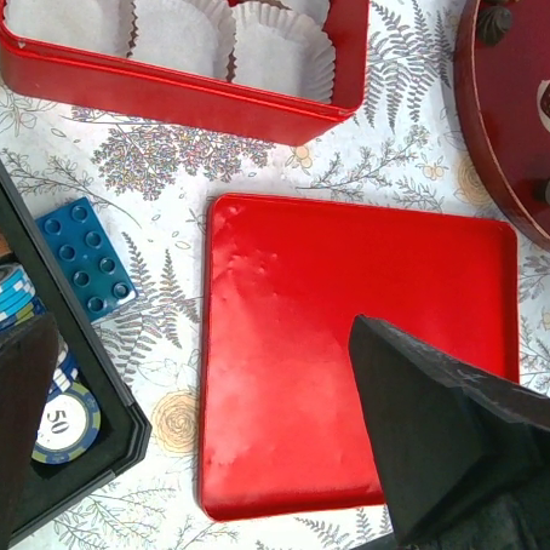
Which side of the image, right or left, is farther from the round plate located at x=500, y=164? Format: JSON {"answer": "left"}
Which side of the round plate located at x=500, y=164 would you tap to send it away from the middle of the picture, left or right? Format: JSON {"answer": "left"}
